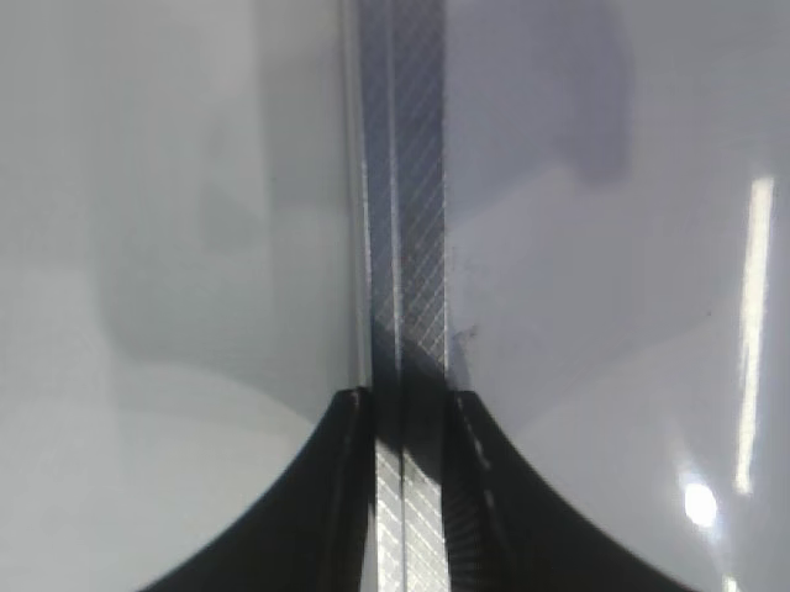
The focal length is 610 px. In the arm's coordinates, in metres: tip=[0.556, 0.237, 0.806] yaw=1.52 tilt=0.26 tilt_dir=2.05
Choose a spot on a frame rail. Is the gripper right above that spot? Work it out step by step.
Frame rail: pixel (403, 184)
Spot straight below the gripper: (394, 410)
Gap right in the image ~ 0.004 m
Gap up in the image ~ 0.048 m
Image right, in the arm's axes = (cos(yaw), sin(yaw)) = (cos(1.52), sin(1.52)) = (0.051, 0.999)
Image up, in the arm's axes = (-sin(yaw), cos(yaw)) = (-0.999, 0.051)
Move = gap right * image right + gap up * image up = 0.004 * (0.051, 0.999) + 0.048 * (-0.999, 0.051) = (-0.048, 0.006) m
Target = tip + move = (0.556, 0.237) + (-0.048, 0.006) = (0.508, 0.243) m
Distance to move = sqrt((-0.048)**2 + 0.006**2) = 0.048 m
Lined up (within 0.02 m)? 0.048 >= 0.02, so no
